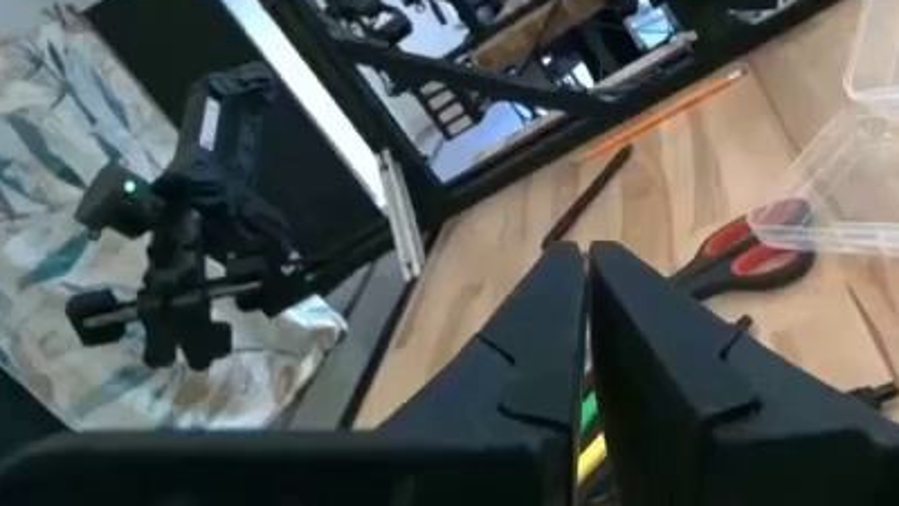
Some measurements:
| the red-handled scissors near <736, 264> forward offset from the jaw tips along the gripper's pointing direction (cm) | 29.1 |
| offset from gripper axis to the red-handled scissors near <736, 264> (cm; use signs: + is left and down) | [-11.1, 15.7] |
